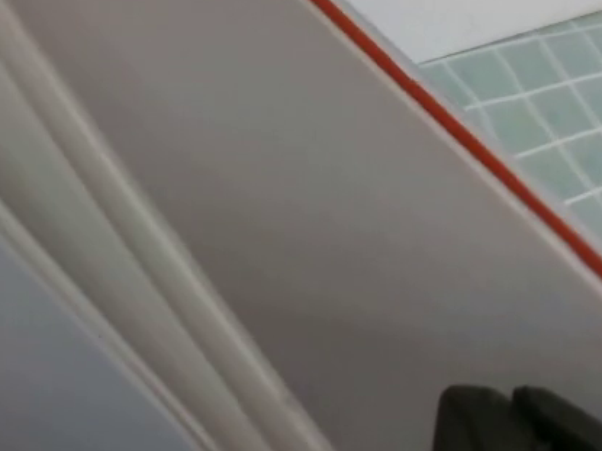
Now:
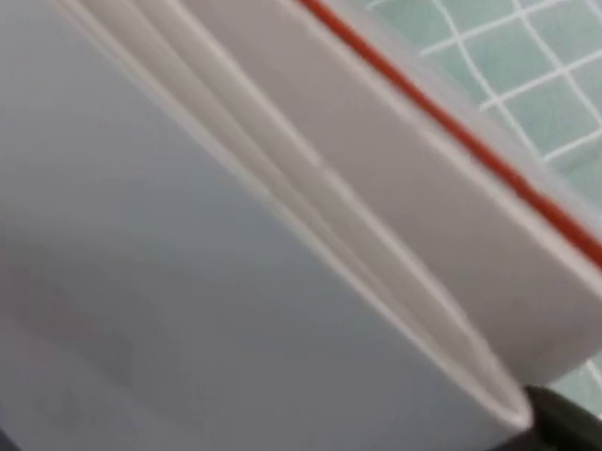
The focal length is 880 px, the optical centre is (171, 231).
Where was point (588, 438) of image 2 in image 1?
on the gripper
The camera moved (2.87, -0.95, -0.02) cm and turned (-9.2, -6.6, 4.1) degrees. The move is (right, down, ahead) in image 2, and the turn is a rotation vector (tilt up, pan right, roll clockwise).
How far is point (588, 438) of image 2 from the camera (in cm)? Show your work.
Same point in image 1: it moves with the camera, so can't triangulate
Depth by eye ≈ 9.8 cm
